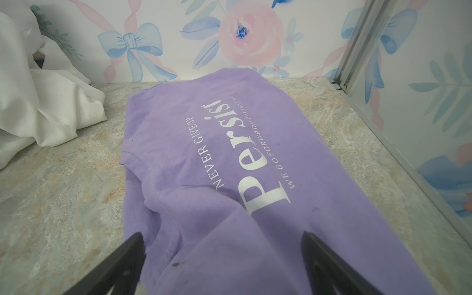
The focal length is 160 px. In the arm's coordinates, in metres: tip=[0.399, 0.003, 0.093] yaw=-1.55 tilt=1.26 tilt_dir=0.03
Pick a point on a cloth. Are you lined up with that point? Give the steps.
Cloth: pixel (236, 177)
Spot straight below the gripper: (222, 252)
Error right in the image ≈ 0.015 m
Error up in the image ≈ 0.074 m
Image right, in the arm's axes = (cos(yaw), sin(yaw)) = (cos(-1.55), sin(-1.55)) = (0.021, -1.000)
Image up, in the arm's axes = (-sin(yaw), cos(yaw)) = (1.000, 0.021)
Move = error right * image right + error up * image up = 0.015 * (0.021, -1.000) + 0.074 * (1.000, 0.021) = (0.074, -0.013) m
New position = tip + move = (0.399, 0.003) + (0.074, -0.013) = (0.473, -0.010) m
Length of the move = sqrt(0.074^2 + (-0.013)^2) = 0.075 m
Lined up (within 0.02 m)? 0.075 >= 0.02, so no
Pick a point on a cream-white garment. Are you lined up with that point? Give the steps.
Cream-white garment: pixel (51, 103)
Spot straight below the gripper: (222, 252)
Error right in the image ≈ -0.263 m
Error up in the image ≈ 0.195 m
Image right, in the arm's axes = (cos(yaw), sin(yaw)) = (cos(-1.55), sin(-1.55)) = (0.021, -1.000)
Image up, in the arm's axes = (-sin(yaw), cos(yaw)) = (1.000, 0.021)
Move = error right * image right + error up * image up = -0.263 * (0.021, -1.000) + 0.195 * (1.000, 0.021) = (0.189, 0.267) m
New position = tip + move = (0.399, 0.003) + (0.189, 0.267) = (0.588, 0.270) m
Length of the move = sqrt(0.189^2 + 0.267^2) = 0.327 m
Lined up (within 0.02 m)? 0.327 >= 0.02, so no
